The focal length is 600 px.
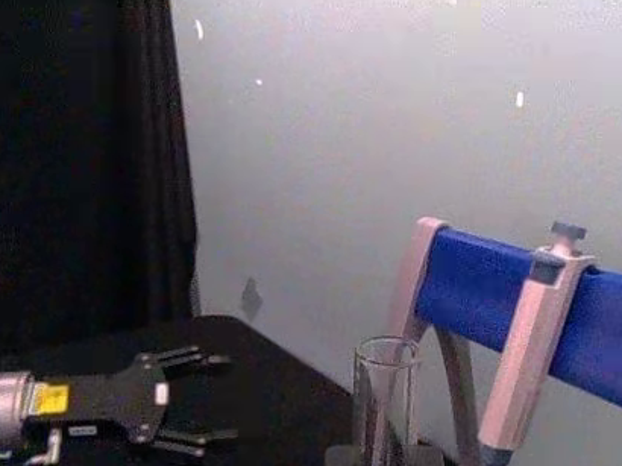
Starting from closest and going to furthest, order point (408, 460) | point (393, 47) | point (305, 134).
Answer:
point (408, 460)
point (393, 47)
point (305, 134)

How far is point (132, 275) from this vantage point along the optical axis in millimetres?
1093

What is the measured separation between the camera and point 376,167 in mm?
647

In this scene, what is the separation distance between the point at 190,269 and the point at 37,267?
0.249 m

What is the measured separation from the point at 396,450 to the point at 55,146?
3.181 feet

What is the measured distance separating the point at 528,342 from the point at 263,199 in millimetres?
585

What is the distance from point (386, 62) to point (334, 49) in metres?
0.092

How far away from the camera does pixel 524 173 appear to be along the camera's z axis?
1.606 ft

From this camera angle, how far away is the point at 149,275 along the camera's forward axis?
1.070m

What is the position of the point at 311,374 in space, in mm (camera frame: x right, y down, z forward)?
(2, 188, 786)

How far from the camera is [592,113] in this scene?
432 millimetres

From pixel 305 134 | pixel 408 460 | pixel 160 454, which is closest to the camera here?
pixel 408 460

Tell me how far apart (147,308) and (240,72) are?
466 mm

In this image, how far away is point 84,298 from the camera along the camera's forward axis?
1.049m

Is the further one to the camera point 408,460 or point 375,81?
point 375,81

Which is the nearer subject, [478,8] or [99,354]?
[478,8]

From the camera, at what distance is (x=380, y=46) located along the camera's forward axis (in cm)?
61.9

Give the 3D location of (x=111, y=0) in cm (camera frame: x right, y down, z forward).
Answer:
(-31.6, -36.9, 100.4)

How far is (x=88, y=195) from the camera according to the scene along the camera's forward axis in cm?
102.7

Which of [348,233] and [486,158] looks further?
[348,233]

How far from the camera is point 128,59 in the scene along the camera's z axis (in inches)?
40.54

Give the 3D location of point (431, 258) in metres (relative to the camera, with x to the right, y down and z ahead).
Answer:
(0.089, 0.019, 0.434)

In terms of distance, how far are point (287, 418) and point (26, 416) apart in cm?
31.6
